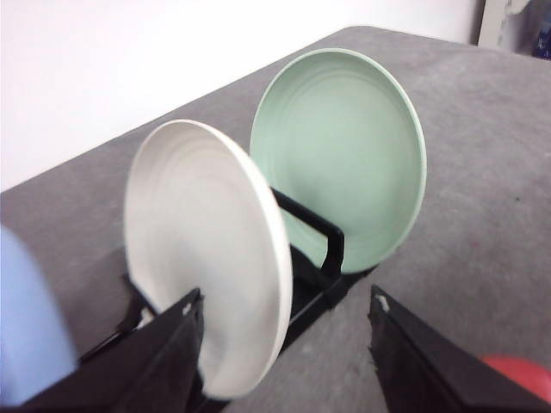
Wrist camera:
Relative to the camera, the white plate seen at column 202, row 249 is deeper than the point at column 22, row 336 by 6.1 in.
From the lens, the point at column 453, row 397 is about 2.9 in away.
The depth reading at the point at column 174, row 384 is 3.9 in.
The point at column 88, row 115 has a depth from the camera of 23.7 in.
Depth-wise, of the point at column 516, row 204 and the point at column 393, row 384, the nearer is the point at column 393, row 384.
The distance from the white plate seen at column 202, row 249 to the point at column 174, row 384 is 9.0 in.
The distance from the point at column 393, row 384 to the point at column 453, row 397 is 1.3 in.
